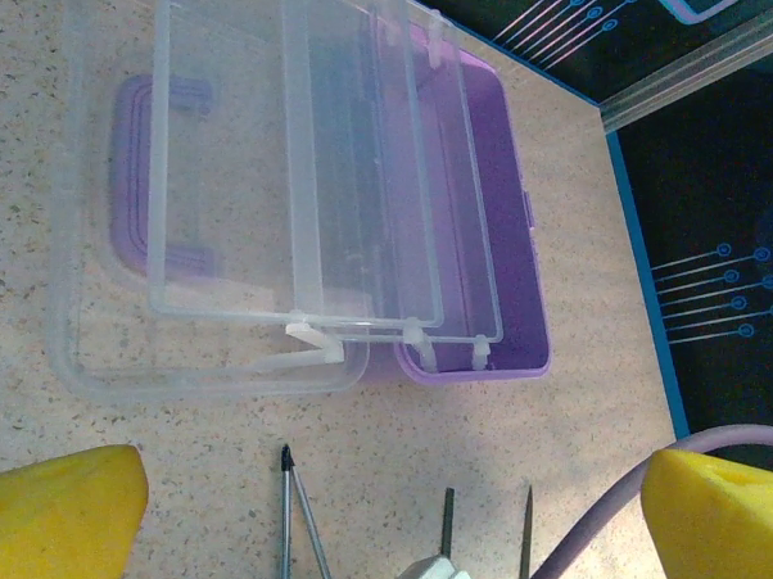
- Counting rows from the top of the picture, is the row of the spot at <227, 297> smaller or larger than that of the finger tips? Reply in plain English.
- The row number is smaller for the spot at <227, 297>.
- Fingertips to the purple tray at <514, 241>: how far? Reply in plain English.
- Straight-line range from the fingertips to the purple tray at <514, 241>: 33.7 cm.
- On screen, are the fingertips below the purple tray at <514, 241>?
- Yes.
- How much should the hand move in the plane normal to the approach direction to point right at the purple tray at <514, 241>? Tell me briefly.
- Shift 9.8 cm to the right and 7.5 cm down.
